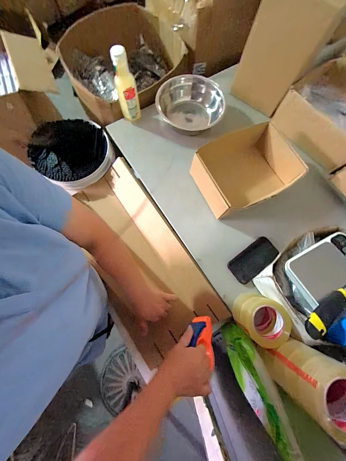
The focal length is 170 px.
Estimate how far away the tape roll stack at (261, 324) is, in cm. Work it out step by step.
Endpoints: (240, 294), (285, 342)
Physical size ≈ 18.0 cm
Size in pixels = sqrt((285 - 240)^2 + (342 - 294)^2) = 66 px
Depth = focal length * physical size / size in pixels = 170 * 18.0 / 66 = 46.4 cm
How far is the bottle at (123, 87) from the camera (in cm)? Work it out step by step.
Endpoints: (115, 44), (134, 120)
Physical size ≈ 26.5 cm
Size in pixels = sqrt((134 - 115)^2 + (120 - 44)^2) = 78 px
Depth = focal length * physical size / size in pixels = 170 * 26.5 / 78 = 57.8 cm
